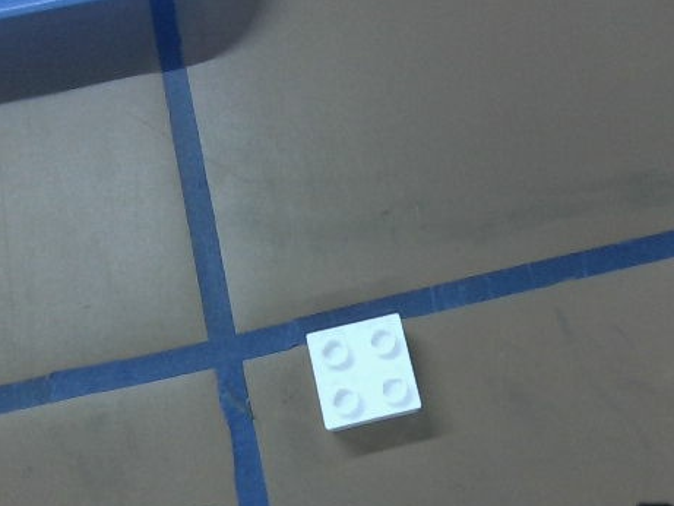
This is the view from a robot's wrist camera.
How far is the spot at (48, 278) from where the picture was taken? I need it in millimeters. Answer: approximately 255 mm
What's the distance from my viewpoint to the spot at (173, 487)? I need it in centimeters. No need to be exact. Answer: approximately 23 cm
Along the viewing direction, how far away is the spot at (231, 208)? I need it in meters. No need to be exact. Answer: approximately 0.26 m
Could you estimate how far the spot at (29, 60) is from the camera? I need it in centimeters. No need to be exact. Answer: approximately 28 cm
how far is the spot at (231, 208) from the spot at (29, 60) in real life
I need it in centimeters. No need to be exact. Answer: approximately 11 cm
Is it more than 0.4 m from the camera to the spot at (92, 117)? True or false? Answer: false
